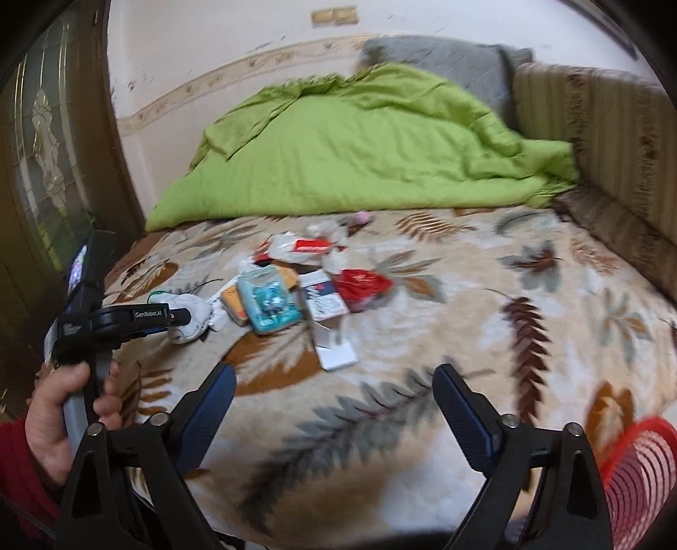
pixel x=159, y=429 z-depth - 6.0 centimetres
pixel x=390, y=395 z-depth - 20.5 centimetres
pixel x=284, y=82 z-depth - 59.9 centimetres
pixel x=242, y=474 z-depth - 16.3 centimetres
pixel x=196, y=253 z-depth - 50.4 centimetres
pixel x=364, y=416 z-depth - 19.4 centimetres
